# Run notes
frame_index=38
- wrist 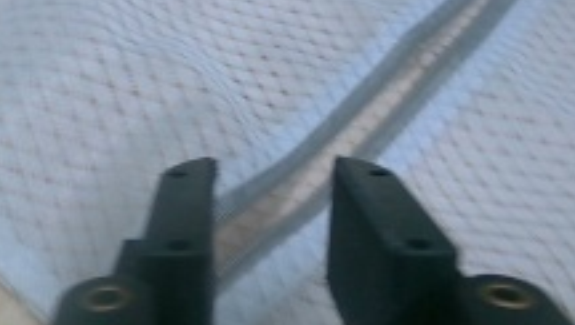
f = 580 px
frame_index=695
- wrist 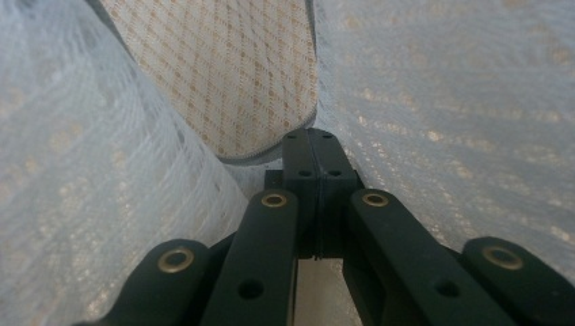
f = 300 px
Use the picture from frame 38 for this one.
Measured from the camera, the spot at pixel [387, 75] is twenty centimetres away.
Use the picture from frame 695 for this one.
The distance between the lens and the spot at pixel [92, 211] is ten centimetres.
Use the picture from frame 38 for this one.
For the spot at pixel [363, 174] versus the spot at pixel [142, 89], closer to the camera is the spot at pixel [363, 174].
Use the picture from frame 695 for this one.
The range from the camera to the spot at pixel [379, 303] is six centimetres.
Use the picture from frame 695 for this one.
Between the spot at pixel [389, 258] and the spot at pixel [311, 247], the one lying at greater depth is the spot at pixel [311, 247].
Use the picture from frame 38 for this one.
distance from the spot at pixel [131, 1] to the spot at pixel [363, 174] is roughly thirteen centimetres
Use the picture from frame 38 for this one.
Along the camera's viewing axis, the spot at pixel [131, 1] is twenty centimetres out.
